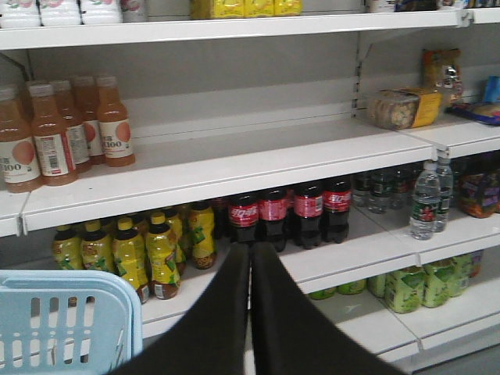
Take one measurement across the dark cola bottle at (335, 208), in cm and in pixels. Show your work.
True span ≈ 6.8 cm
Endpoints: (323, 208), (348, 209)
Span in the image = √((348 - 323)² + (209 - 208)²) = 25 px
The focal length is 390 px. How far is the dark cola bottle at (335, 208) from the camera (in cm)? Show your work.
Distance = focal length × true span / span in the image = 390 × 6.8 / 25 = 106.1 cm
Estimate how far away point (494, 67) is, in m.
1.359
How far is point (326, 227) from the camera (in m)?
1.070
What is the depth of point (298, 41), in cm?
108.8
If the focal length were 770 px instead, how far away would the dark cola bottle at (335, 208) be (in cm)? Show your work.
Distance = focal length × true span / span in the image = 770 × 6.8 / 25 = 209.4 cm
